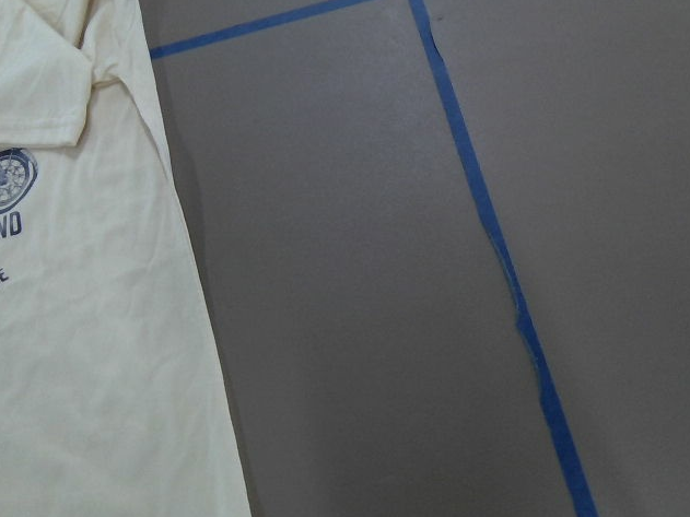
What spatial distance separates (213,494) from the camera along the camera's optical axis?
0.28 m

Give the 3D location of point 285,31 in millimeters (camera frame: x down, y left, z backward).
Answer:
(-166, 43, -369)

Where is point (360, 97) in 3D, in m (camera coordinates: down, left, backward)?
(-0.109, -0.010, -0.344)

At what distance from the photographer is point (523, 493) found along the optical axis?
258mm

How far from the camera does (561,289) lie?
0.942 feet

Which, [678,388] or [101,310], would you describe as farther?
[101,310]

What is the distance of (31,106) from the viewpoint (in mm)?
373

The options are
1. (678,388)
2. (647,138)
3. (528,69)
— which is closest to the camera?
(678,388)

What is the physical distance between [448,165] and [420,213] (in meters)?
0.04

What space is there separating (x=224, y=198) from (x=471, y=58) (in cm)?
19.1

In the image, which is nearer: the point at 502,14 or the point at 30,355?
the point at 30,355

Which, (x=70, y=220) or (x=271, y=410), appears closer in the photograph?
(x=271, y=410)

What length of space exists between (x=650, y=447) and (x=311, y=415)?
0.581ft

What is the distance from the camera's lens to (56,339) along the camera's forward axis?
0.31m

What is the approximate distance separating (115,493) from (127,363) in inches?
2.83

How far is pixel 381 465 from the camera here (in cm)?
27.1

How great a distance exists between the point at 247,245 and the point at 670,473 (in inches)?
10.34

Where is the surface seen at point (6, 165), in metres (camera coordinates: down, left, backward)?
(-0.067, 0.243, -0.361)

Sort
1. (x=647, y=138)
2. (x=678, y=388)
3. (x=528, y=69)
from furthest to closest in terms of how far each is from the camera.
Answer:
(x=528, y=69), (x=647, y=138), (x=678, y=388)

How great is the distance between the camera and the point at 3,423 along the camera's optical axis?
0.30 metres

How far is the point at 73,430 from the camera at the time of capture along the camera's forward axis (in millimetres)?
296

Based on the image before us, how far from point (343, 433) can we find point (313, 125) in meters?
0.20

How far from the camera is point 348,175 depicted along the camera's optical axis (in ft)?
1.07
